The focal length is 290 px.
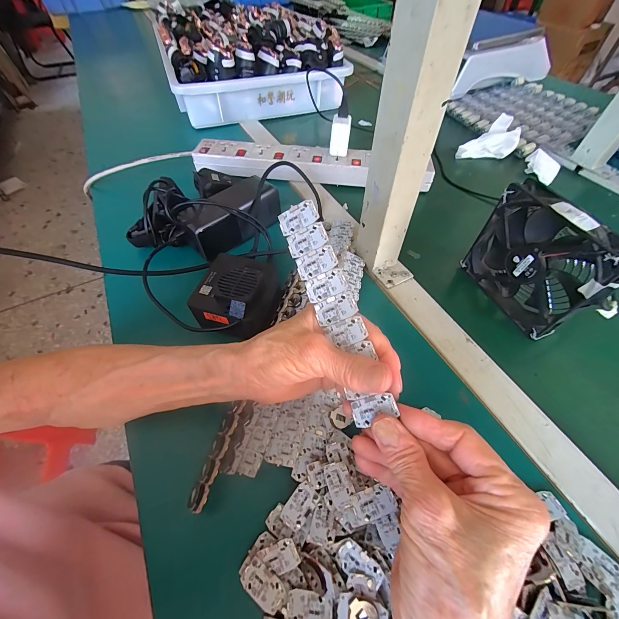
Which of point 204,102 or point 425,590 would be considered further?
point 204,102

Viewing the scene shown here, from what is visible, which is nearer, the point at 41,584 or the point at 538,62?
the point at 41,584

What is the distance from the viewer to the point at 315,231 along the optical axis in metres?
0.205

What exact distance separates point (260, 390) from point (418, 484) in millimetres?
112

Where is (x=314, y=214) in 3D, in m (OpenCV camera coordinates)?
(0.004, -0.068, 0.205)

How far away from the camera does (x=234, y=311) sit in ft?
0.903

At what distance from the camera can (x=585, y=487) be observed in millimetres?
228

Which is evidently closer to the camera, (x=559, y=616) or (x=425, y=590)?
(x=425, y=590)

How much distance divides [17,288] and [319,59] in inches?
69.60

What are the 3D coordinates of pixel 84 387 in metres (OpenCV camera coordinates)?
(-0.181, 0.063, 0.232)

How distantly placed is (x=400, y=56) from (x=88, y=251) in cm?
195.7

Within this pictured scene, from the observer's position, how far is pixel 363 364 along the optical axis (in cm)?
18.1

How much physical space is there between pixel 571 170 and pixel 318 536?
2.214 ft

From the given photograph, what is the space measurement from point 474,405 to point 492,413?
1.5 centimetres

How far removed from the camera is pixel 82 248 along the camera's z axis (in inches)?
64.56

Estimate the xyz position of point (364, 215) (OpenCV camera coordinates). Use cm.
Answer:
(6.3, -10.6, 32.6)

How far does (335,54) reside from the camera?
594 millimetres

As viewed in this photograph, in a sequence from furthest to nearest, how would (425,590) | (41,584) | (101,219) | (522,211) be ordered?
(101,219)
(522,211)
(41,584)
(425,590)

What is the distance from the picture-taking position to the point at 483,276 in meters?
0.350

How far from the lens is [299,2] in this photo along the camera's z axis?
1129 mm

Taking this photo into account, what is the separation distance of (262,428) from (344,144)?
42.7 cm

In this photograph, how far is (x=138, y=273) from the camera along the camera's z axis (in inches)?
12.76

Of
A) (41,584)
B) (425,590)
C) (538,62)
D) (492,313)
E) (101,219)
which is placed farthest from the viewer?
(538,62)
